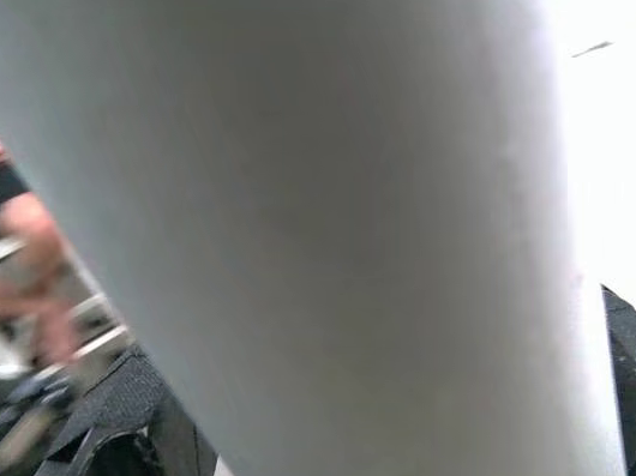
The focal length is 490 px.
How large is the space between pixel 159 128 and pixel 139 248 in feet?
0.047

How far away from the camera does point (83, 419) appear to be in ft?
0.213

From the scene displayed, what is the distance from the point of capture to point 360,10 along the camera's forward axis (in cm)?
3.8

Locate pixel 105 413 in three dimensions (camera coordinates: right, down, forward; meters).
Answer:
(-0.028, 0.023, 0.064)

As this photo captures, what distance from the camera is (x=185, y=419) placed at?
0.218ft

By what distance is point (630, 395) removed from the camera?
0.201 feet

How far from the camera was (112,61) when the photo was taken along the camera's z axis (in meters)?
0.041

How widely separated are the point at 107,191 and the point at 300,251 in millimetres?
20

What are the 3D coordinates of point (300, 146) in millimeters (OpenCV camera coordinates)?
(-1, -8, 42)

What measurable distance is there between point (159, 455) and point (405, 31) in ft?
0.189

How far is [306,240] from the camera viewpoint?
45 mm

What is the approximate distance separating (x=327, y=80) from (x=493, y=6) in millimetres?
16

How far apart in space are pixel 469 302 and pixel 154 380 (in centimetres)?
4.4

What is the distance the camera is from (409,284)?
4.7 centimetres

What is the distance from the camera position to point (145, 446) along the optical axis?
0.062 meters

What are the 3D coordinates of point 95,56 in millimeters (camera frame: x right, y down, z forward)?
(-19, -15, 41)

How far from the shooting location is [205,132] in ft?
0.138
